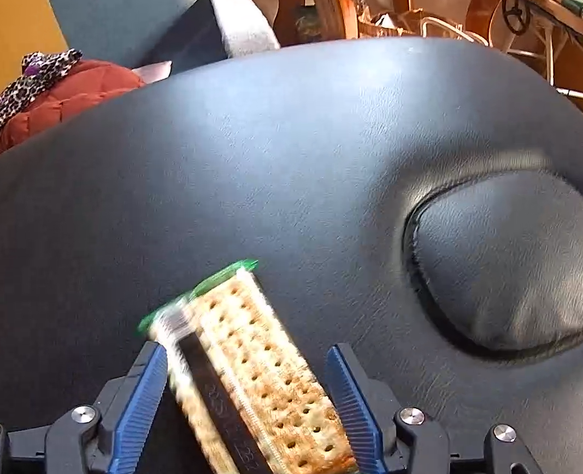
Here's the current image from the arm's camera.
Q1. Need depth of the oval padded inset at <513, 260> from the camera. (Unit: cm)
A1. I'd say 15.0 cm.

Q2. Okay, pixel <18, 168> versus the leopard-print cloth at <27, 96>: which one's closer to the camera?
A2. That would be pixel <18, 168>.

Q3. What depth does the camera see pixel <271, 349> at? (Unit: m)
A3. That's 0.112 m.

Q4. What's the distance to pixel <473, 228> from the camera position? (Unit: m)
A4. That's 0.163 m.

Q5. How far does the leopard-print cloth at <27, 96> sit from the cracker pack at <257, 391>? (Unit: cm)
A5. ~64.1 cm

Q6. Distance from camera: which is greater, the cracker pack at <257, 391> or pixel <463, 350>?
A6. Pixel <463, 350> sits farther back.

